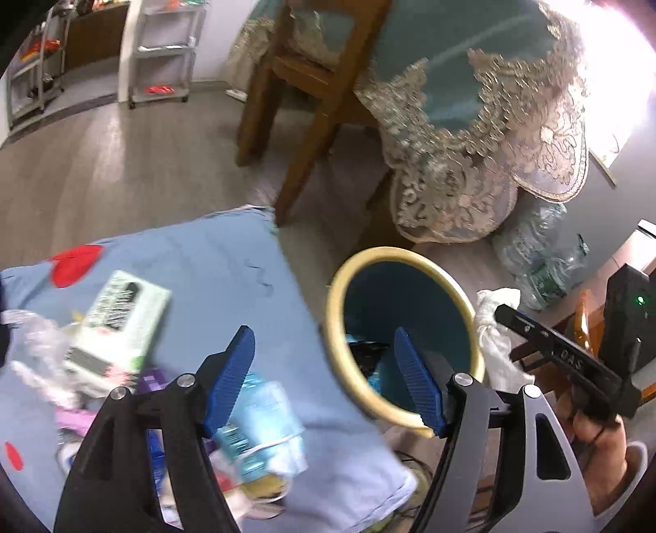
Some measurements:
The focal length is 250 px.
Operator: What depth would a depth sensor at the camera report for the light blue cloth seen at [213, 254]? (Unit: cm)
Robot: about 28.7 cm
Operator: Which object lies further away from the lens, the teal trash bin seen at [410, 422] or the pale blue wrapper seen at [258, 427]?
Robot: the teal trash bin
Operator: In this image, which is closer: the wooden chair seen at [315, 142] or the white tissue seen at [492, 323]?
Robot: the white tissue
